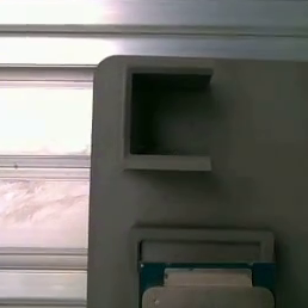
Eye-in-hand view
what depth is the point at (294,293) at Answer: about 19.7 cm
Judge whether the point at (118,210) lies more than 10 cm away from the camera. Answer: yes
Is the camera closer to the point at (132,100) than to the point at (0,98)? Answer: yes
